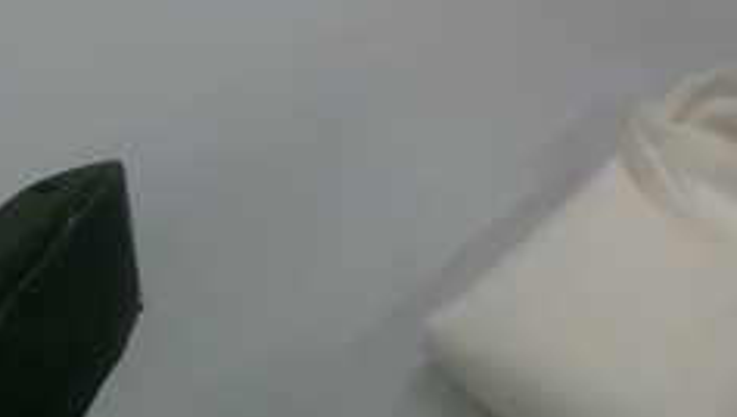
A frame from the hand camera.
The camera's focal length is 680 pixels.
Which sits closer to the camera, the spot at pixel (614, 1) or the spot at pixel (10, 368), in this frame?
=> the spot at pixel (10, 368)
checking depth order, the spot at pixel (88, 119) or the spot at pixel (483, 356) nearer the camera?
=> the spot at pixel (483, 356)
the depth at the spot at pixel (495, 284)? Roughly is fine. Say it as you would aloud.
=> eighteen centimetres
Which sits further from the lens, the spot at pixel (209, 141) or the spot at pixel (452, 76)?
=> the spot at pixel (452, 76)
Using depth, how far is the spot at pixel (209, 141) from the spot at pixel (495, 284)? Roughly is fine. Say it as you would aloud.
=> eleven centimetres
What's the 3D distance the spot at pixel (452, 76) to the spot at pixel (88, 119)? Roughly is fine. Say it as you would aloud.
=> thirteen centimetres
